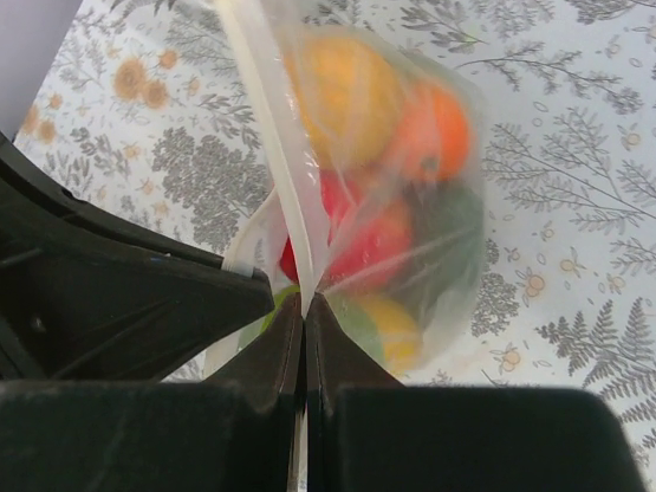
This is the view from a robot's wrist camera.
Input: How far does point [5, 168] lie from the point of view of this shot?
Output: 0.135 m
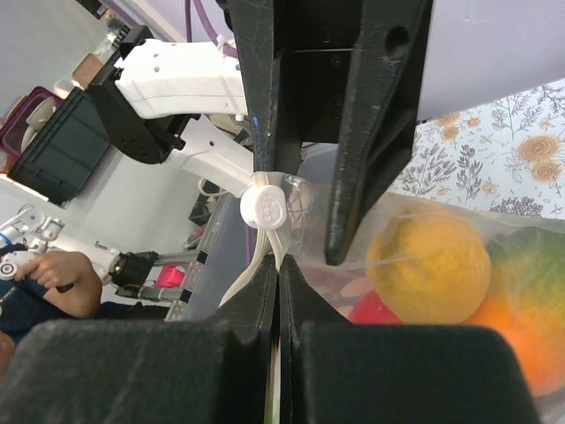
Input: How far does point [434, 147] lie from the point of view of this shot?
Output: 0.582 m
